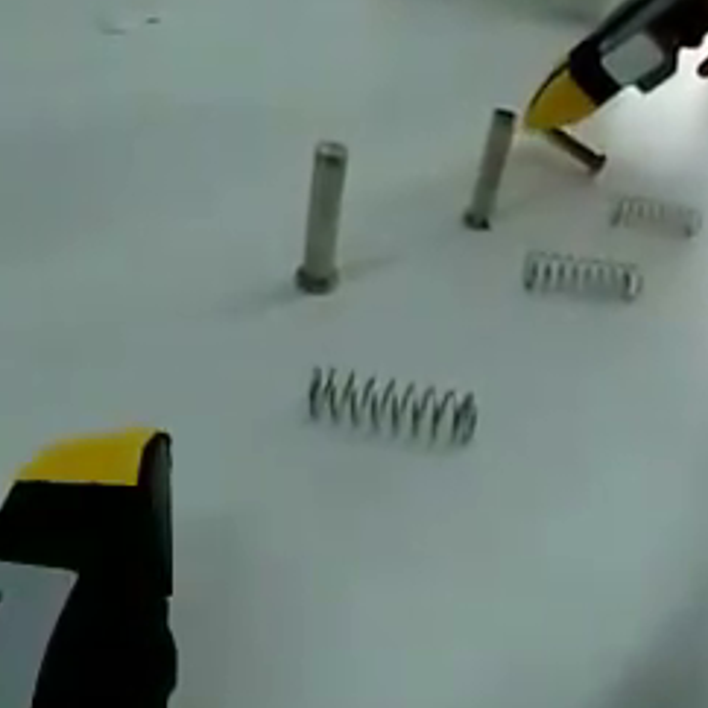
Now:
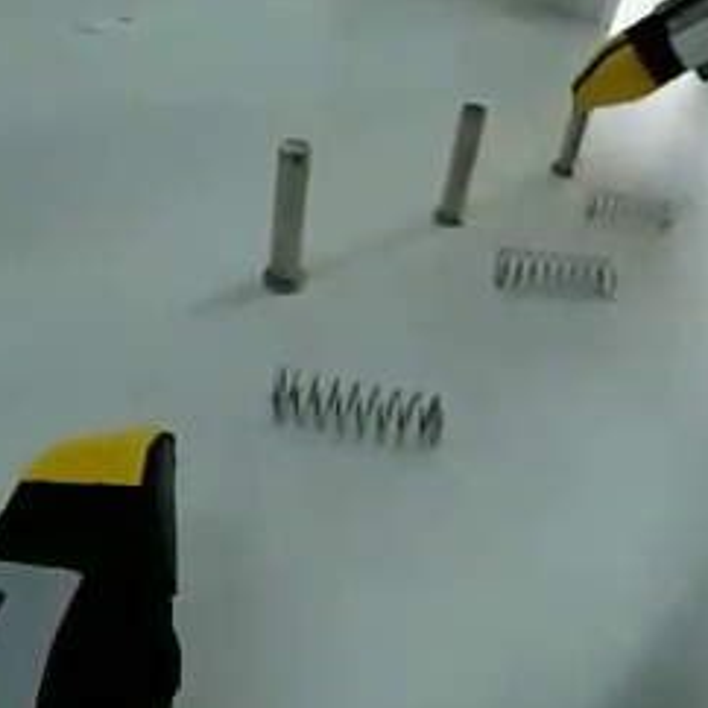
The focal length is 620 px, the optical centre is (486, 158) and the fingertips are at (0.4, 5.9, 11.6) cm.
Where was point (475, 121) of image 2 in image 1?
[505, 126]
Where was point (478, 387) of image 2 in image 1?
[507, 387]
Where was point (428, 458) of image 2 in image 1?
[457, 456]
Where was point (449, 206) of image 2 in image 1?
[478, 209]
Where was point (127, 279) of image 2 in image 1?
[156, 278]
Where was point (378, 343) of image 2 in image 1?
[410, 343]
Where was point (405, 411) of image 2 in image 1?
[438, 408]
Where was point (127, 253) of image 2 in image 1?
[156, 252]
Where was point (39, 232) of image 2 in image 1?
[65, 231]
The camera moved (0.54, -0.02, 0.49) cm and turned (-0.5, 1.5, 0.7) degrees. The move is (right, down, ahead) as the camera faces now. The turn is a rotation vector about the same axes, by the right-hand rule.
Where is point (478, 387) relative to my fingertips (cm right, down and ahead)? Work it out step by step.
Same point in image 1: (507, 387)
Lens distortion: too large to triangulate
Depth by eye ~ 20.2 cm
Right of the camera ~ -0.3 cm
Down from the camera ~ 7.8 cm
From the fingertips = (right, down, depth) - fingertips = (-0.3, 7.8, 20.2) - (0.4, 5.9, 11.6) = (-0.7, 1.9, 8.6) cm
If I closed now, would that point be between the fingertips? no
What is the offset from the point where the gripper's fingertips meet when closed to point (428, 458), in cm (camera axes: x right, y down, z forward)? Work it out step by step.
Same point in image 1: (457, 456)
Lens distortion: too large to triangulate
Depth by eye ~ 16.9 cm
Right of the camera ~ -1.7 cm
Down from the camera ~ 8.9 cm
From the fingertips = (right, down, depth) - fingertips = (-1.7, 8.9, 16.9) - (0.4, 5.9, 11.6) = (-2.1, 3.0, 5.3) cm
If I closed now, would that point be between the fingertips? no
